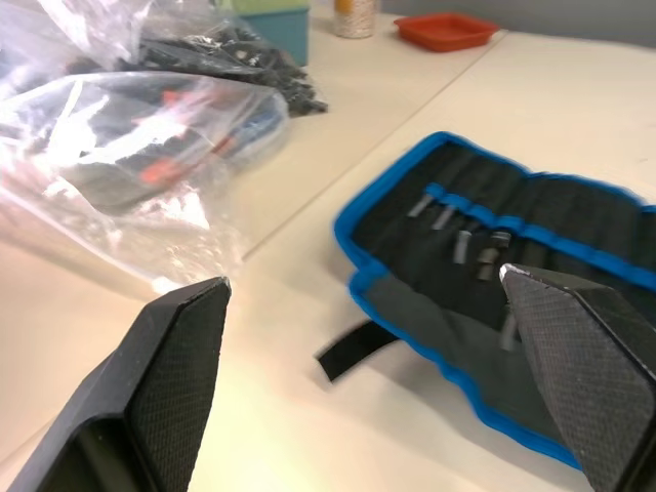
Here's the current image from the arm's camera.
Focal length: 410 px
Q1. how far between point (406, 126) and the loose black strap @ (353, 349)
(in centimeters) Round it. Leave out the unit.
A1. 25

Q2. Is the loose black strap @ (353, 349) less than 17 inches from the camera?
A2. yes

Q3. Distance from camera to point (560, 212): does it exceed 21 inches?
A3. no

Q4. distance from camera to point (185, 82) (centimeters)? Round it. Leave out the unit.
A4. 27

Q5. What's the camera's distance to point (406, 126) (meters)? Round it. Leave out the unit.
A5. 0.37

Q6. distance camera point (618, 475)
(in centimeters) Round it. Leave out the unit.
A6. 6

